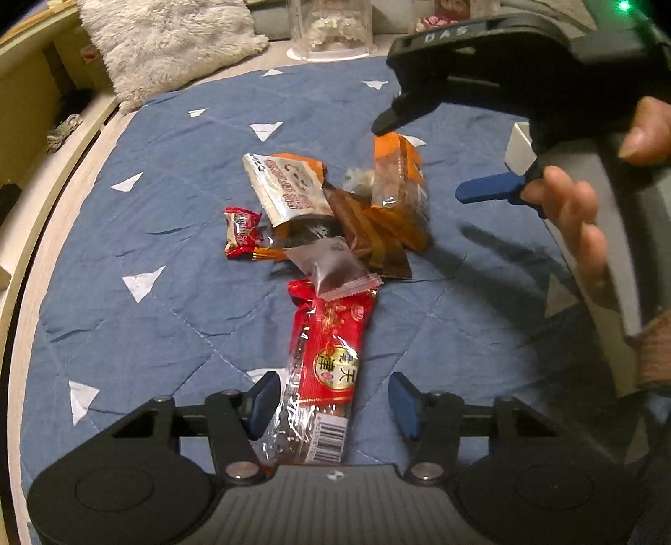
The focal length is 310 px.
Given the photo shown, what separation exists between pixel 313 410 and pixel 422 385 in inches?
2.99

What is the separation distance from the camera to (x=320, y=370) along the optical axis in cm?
16.7

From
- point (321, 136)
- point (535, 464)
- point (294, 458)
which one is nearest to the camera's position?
point (535, 464)

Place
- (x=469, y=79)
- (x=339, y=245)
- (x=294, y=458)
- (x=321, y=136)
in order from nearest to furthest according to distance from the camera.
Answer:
(x=469, y=79) < (x=294, y=458) < (x=339, y=245) < (x=321, y=136)

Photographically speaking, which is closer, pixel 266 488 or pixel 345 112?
pixel 266 488

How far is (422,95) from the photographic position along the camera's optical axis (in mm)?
121

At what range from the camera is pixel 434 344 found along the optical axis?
20.5 centimetres

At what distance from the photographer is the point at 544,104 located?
0.100 metres

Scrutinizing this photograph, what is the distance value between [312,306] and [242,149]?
0.786 feet

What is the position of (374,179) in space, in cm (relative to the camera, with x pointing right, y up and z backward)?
(3.4, 10.9, -25.3)

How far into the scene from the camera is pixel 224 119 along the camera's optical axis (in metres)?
0.349

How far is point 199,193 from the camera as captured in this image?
0.280 metres

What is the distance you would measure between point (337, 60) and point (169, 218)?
1.654 feet

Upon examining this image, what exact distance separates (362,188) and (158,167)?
0.247 metres

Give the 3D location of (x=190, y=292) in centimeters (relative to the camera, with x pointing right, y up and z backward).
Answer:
(-11.2, 1.0, -22.3)

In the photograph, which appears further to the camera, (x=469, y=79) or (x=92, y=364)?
(x=92, y=364)

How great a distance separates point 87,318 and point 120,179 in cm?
19.9

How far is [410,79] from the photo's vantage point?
0.115 meters

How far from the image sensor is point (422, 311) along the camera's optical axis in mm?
218

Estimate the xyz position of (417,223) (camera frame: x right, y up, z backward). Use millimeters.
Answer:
(63, 63, -230)

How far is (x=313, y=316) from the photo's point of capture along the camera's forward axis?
0.181 meters

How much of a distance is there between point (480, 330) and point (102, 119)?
70.7cm

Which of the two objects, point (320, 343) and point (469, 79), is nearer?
point (469, 79)
